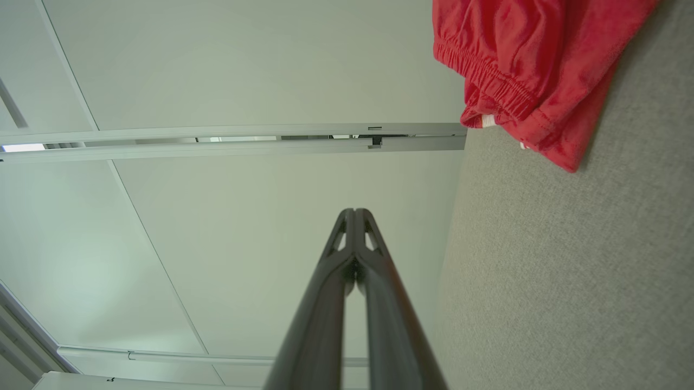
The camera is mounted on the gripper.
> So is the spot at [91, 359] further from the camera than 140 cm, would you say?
No.
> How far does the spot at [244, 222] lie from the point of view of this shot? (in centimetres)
About 46.4 cm.
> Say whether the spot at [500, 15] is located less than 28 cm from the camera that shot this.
Yes.
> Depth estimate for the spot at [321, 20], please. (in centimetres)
About 40.0 cm.
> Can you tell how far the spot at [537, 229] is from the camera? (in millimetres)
About 182 mm.
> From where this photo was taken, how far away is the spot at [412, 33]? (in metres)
About 0.421 m.
